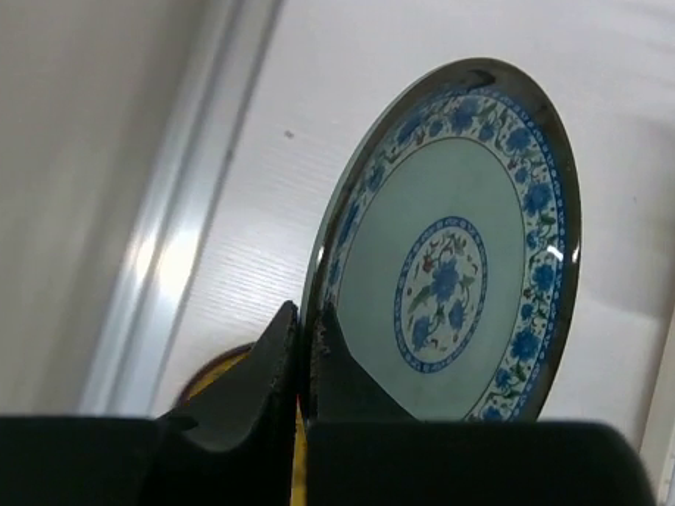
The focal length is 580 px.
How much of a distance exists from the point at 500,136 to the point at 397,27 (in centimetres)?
25.8

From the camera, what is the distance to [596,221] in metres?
0.405

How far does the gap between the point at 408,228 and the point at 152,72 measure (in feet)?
1.007

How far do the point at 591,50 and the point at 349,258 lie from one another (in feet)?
1.154

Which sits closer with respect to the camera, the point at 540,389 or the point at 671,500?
the point at 540,389

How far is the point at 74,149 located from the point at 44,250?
0.074 metres

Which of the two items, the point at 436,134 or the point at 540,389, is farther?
the point at 540,389

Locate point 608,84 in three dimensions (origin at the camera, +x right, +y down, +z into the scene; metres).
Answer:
(0.196, -0.122, 0.416)

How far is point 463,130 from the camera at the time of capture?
0.590ft

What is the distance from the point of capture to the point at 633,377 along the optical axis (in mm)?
395

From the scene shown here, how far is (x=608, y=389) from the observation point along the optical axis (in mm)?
393

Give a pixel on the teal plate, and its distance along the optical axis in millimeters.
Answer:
(449, 280), 195 millimeters

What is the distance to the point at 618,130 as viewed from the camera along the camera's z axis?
0.412 m

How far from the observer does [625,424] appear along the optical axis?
1.281ft

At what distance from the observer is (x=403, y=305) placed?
18.0 centimetres

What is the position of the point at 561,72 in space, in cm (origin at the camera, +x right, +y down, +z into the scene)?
(16.1, -13.0, 41.6)

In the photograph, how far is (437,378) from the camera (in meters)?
0.198

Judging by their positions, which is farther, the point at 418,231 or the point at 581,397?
the point at 581,397
